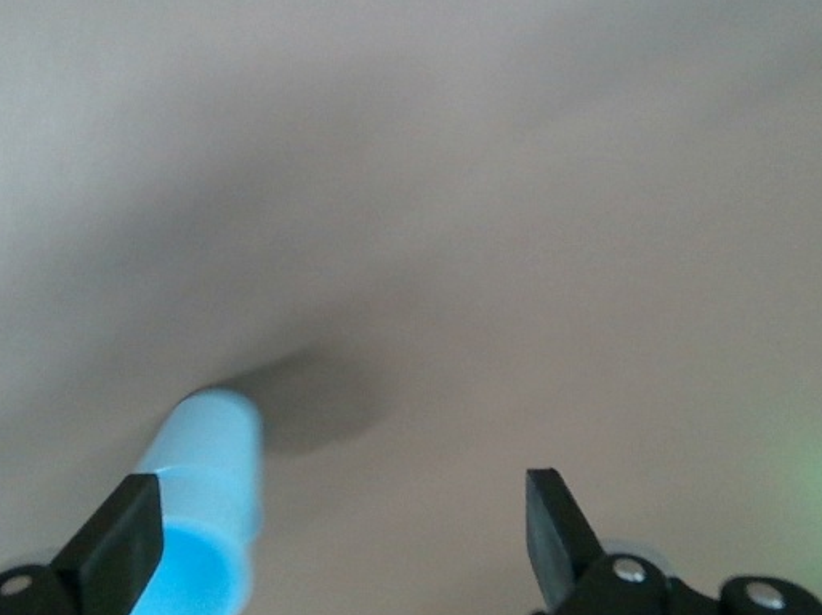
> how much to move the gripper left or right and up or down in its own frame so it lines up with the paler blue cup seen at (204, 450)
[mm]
Left: 89 mm, then down: 69 mm.
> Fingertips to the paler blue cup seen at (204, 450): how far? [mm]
Roughly 203 mm.
